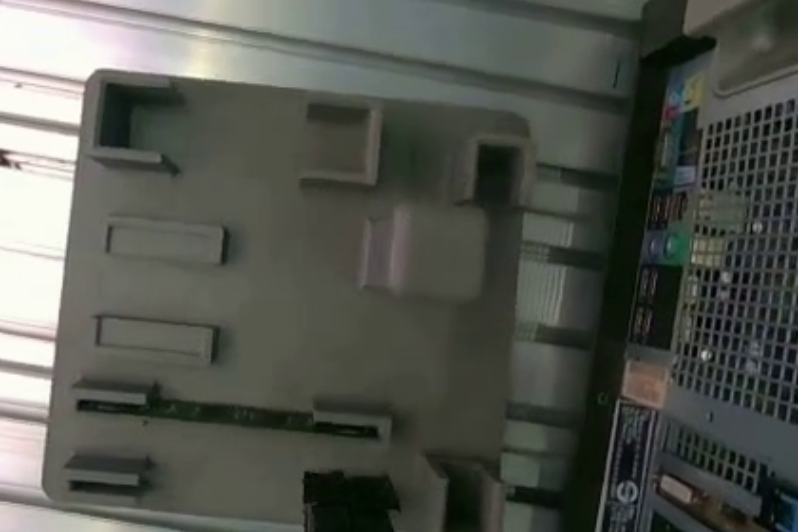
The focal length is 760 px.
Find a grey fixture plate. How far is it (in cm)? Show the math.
Position in the image: (265, 209)
Edge pixels: (63, 285), (514, 332)
Apparent size = √((514 − 63)² + (332 − 285)²) = 453 px
Physical size ≈ 21.7 cm
Depth = focal length × physical size ÷ apparent size = 760 × 21.7 ÷ 453 = 36.4 cm
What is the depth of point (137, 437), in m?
0.354
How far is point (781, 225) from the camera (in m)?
0.257
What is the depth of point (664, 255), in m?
0.333
